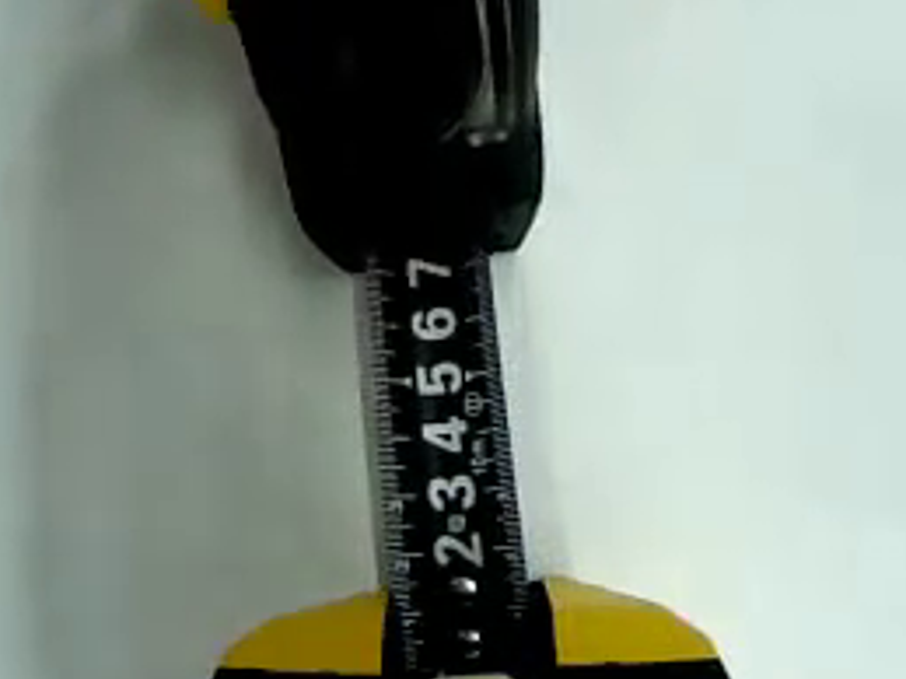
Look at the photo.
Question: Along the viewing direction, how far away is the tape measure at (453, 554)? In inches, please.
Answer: About 4.5 in.

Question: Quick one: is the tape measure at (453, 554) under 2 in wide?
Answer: yes

